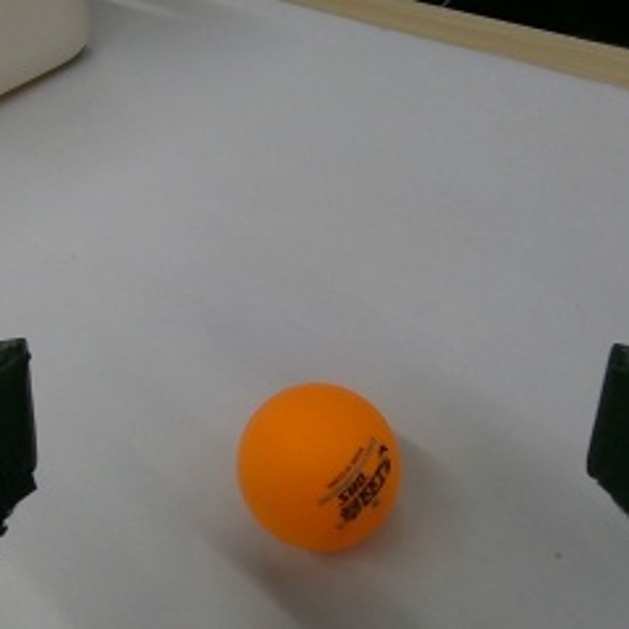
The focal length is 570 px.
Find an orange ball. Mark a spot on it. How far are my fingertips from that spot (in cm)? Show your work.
Where the fingertips would meet: at (298, 347), depth ≈ 11.2 cm
Orange ball: at (318, 446), depth ≈ 12.8 cm
Forward = object depth − fingertip depth = 12.8 − 11.2 = 1.6 cm
Right of the fingertips ≈ 0.6 cm
Down from the fingertips ≈ 2.3 cm
Straight-line distance = √(forward² + right² + down²) = √(1.6² + 0.6² + 2.3²) = 2.9 cm
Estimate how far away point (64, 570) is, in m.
0.15
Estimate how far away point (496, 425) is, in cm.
16.3
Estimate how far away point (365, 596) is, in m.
0.14
